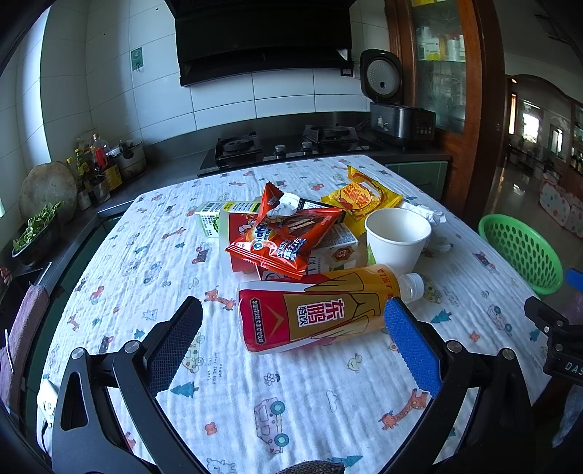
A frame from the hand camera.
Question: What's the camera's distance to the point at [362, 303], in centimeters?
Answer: Along the camera's viewing axis, the point at [362, 303] is 17.6 centimeters out.

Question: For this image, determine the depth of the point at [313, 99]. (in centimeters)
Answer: The distance between the lens and the point at [313, 99] is 107.4 centimeters.

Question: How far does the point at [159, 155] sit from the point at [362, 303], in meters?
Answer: Going straight from the point at [362, 303] to the point at [159, 155] covers 1.257 meters.

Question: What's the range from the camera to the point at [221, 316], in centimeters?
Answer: From the lens, the point at [221, 316] is about 24.2 centimeters away.

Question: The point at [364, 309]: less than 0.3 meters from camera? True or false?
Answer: true

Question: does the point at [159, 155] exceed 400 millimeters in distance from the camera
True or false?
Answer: true

